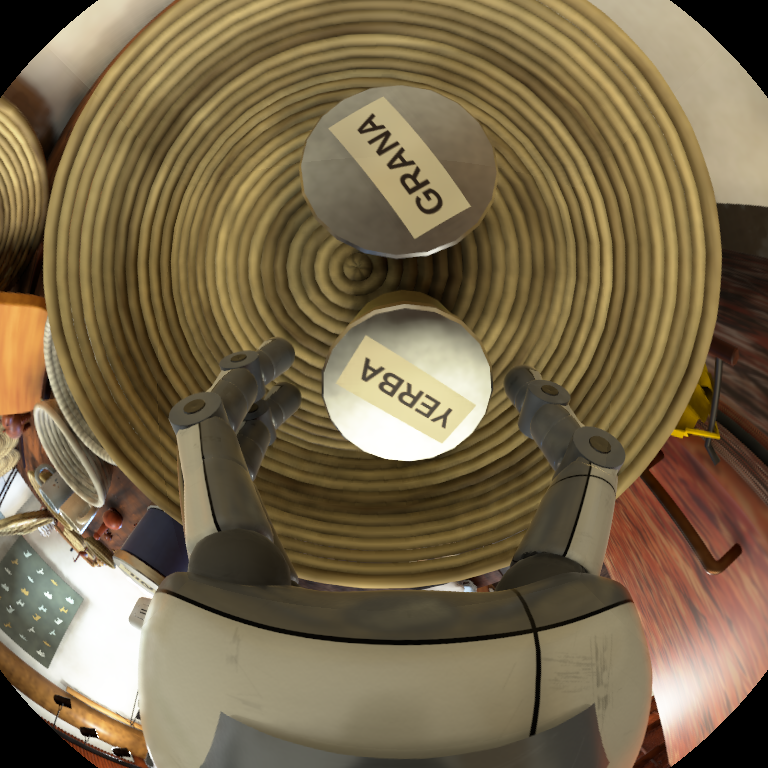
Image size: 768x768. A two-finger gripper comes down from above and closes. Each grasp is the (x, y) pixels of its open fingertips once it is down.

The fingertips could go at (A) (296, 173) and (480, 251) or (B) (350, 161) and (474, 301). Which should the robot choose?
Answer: A

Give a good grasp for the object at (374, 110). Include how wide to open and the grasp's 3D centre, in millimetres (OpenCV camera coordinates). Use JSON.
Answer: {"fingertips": [[296, 188], [501, 195]], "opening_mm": 89, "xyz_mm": [6, -83, 100]}

